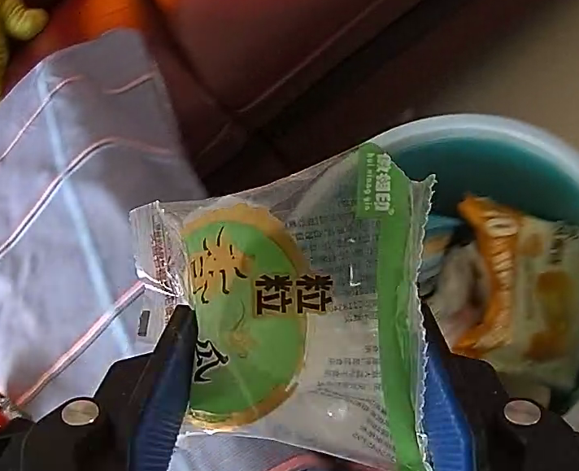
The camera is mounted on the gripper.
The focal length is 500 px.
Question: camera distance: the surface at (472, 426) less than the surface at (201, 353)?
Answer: Yep

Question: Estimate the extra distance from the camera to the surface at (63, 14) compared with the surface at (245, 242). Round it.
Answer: About 0.66 metres

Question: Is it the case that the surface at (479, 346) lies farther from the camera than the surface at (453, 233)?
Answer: Nope

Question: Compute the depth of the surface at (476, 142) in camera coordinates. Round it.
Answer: About 0.31 metres

